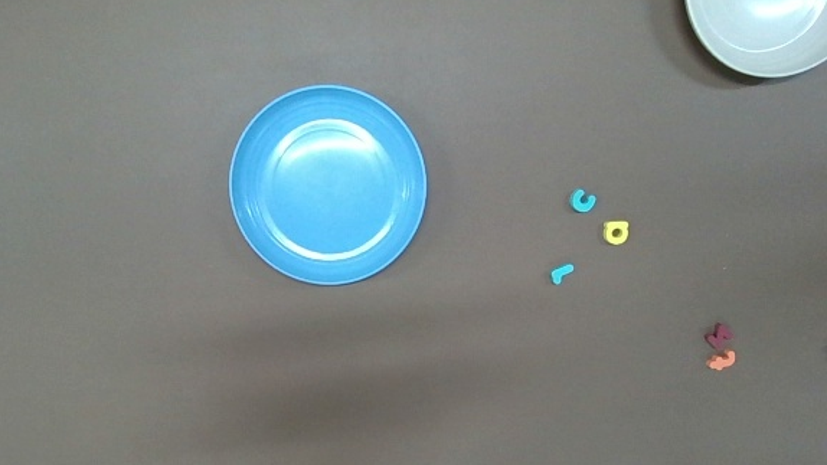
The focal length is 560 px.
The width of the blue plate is 19.6 cm.
